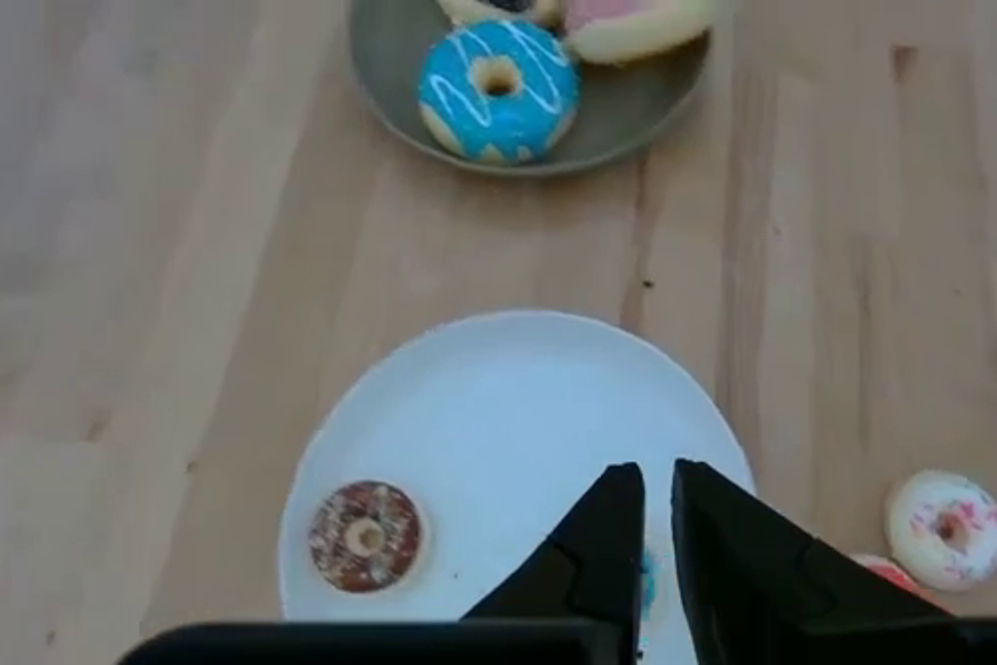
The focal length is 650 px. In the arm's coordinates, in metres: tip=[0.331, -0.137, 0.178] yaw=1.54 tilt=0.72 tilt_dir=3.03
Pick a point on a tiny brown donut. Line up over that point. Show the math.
Tiny brown donut: pixel (365, 536)
Going straight down, the gripper lands at: (586, 560)
Error right in the picture ≈ -0.094 m
Error up in the picture ≈ 0.009 m
Picture right, in the arm's axes = (cos(yaw), sin(yaw)) = (cos(1.54), sin(1.54)) = (0.031, 1.000)
Picture up, in the arm's axes = (-sin(yaw), cos(yaw)) = (-1.000, 0.031)
Move = error right × picture right + error up × picture up = -0.094 × (0.031, 1.000) + 0.009 × (-1.000, 0.031) = (-0.012, -0.094) m
Target = tip + move = (0.331, -0.137) + (-0.012, -0.094) = (0.319, -0.231) m
Distance to move = √((-0.012)² + (-0.094)²) = 0.095 m
Already lined up (within 0.02 m)? 0.095 ≥ 0.02, so no
